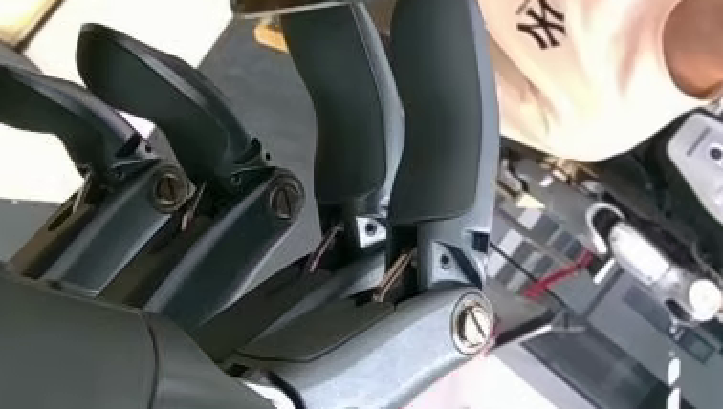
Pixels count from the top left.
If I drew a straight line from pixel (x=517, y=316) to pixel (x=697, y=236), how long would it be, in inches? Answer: Approx. 65.2 in
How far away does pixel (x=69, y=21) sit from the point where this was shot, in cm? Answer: Approx. 57.5 cm
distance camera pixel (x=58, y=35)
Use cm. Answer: Approx. 57.3 cm
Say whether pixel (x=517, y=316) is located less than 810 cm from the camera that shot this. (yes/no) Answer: Yes
